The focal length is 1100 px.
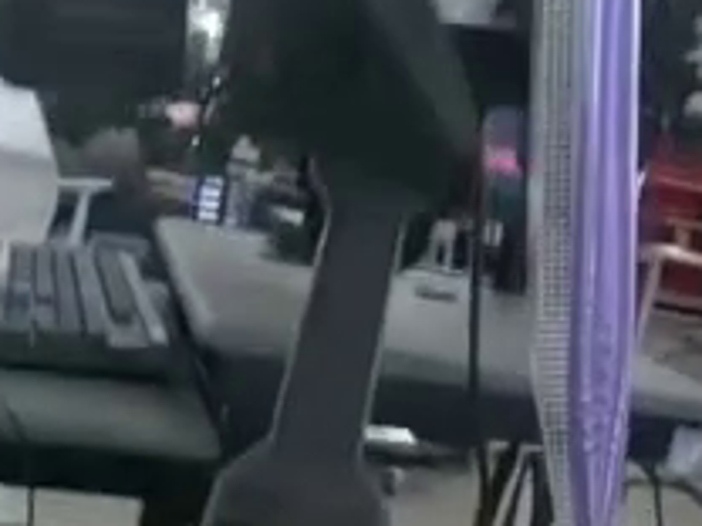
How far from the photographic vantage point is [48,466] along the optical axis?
29.57 inches

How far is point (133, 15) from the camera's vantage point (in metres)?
0.248

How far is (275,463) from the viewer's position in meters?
0.441

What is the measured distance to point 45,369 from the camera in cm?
86.0

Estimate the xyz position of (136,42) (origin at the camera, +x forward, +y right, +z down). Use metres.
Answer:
(0.250, -0.045, -0.047)

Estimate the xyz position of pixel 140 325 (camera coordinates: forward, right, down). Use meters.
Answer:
(0.931, -0.171, 0.054)

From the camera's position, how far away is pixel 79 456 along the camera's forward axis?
751mm

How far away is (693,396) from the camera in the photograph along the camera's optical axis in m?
0.906

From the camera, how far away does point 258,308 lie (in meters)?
0.912

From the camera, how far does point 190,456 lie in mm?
751

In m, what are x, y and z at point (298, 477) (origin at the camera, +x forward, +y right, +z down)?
(0.438, -0.020, 0.086)

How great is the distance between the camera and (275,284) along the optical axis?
1.022 m
